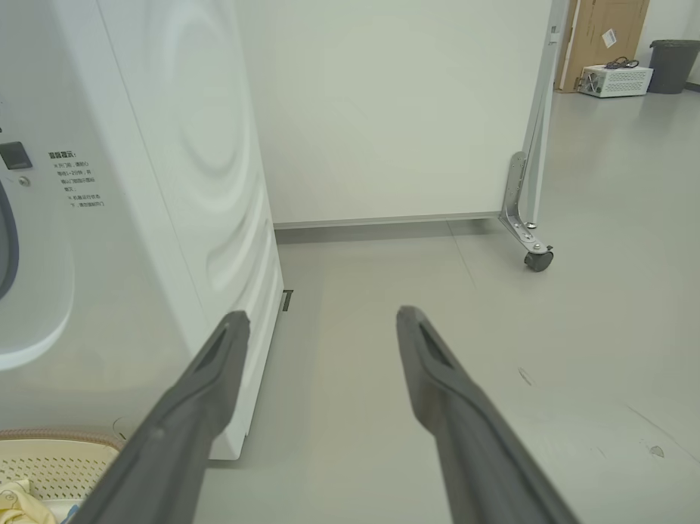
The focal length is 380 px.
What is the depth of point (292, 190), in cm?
98.6
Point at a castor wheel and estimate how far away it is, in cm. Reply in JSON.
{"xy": [537, 260], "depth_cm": 87.6}
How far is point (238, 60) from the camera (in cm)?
56.9
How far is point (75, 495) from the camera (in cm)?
49.9
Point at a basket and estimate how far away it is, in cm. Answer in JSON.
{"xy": [29, 457], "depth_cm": 48.3}
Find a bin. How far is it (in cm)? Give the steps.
Position in the image: (672, 65)
Edge pixels: (649, 64), (691, 68)
Apparent size = √((691 - 649)² + (68 - 64)²) = 42 px
Actual size ≈ 25.5 cm
Distance from the camera = focal length × actual size / apparent size = 380 × 25.5 / 42 = 230.7 cm
